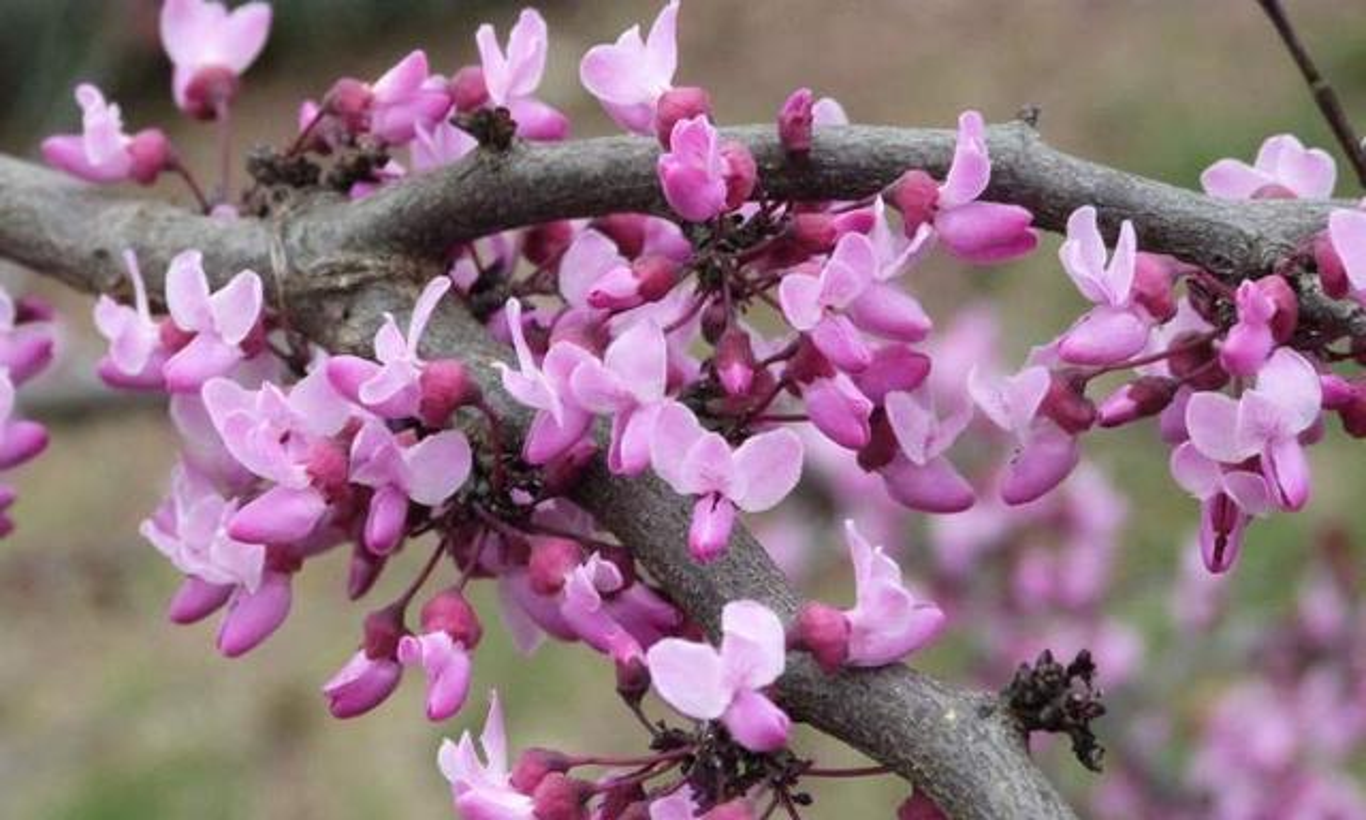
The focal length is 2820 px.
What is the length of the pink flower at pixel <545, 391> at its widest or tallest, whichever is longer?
1.1 cm
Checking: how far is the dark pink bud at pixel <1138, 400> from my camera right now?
20.6 cm
